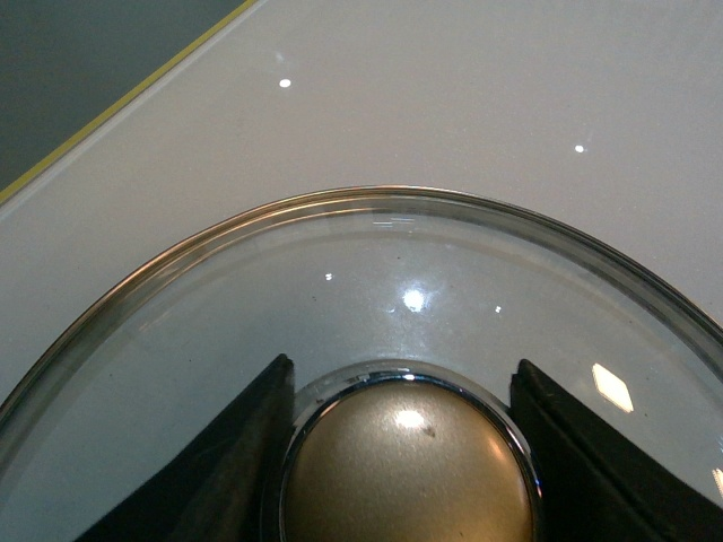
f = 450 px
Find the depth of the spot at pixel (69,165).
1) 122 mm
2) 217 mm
2) 217 mm
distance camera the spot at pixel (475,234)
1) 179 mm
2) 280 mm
1) 179 mm
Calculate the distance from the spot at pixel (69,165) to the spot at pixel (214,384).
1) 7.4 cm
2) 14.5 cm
2) 14.5 cm
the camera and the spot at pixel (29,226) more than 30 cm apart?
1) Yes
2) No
2) No
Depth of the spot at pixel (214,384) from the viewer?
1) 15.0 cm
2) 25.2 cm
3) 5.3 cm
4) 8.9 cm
1) 15.0 cm
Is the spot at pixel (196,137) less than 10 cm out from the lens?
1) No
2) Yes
1) No
